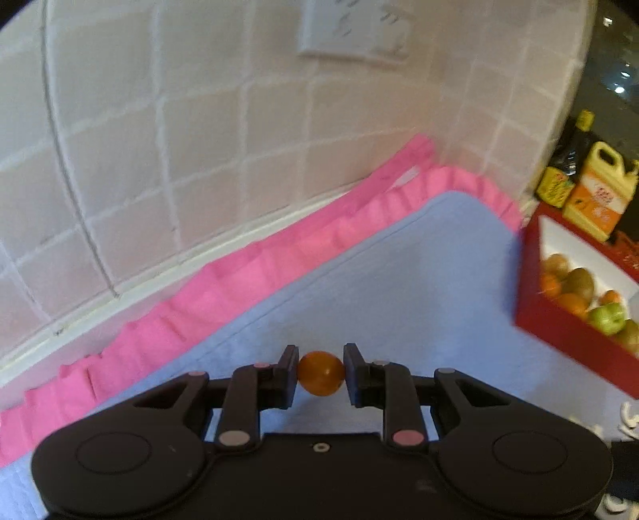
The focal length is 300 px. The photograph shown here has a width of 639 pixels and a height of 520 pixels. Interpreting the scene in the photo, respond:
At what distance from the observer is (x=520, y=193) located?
0.391 metres

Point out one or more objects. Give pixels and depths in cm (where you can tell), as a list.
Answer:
- small smooth orange fruit (320, 373): 12.8 cm
- yellow jug (599, 187)
- light blue mat (399, 280): 32.3 cm
- pink ruffled cloth (239, 280): 28.0 cm
- dark bottle (571, 156)
- tiled wall (199, 140): 20.7 cm

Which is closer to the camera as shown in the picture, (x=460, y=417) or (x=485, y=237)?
(x=460, y=417)

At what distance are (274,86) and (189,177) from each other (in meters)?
0.109

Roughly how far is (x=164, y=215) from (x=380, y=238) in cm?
25.1

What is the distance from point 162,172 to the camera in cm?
20.1

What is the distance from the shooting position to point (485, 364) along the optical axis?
261 mm

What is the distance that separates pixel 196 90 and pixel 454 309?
1.069ft

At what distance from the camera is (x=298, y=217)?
1.139 ft

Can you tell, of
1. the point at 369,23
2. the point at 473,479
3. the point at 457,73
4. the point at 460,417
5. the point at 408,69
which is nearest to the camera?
the point at 473,479

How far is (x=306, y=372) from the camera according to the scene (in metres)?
0.129

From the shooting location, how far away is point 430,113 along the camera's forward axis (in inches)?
16.68

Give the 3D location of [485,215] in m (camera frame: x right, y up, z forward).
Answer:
(0.256, 0.095, 0.408)

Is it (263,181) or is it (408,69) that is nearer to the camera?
(263,181)

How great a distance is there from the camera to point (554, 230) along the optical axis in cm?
38.7

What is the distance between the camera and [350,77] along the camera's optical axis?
26.8 centimetres

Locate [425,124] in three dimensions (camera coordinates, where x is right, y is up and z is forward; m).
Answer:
(0.174, 0.256, 0.433)

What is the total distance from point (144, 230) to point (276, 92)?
0.549ft
